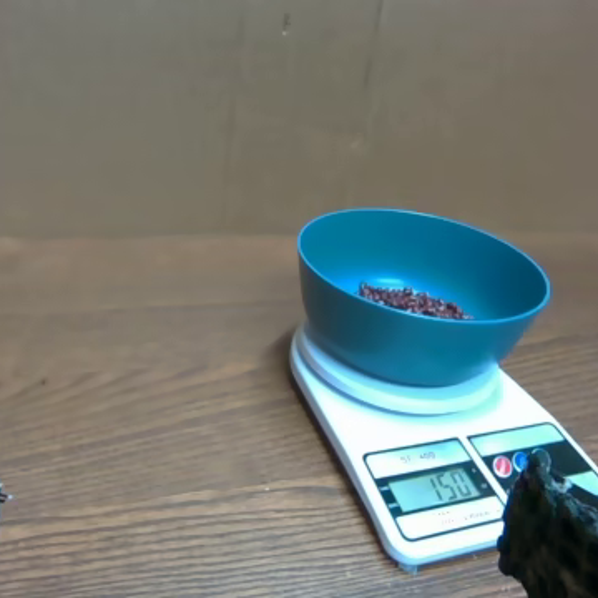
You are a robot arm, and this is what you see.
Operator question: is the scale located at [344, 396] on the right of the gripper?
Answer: yes
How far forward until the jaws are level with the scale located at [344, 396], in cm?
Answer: ~22.0 cm
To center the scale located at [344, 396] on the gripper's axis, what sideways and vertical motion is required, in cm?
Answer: 5.6 cm right and 14.0 cm down
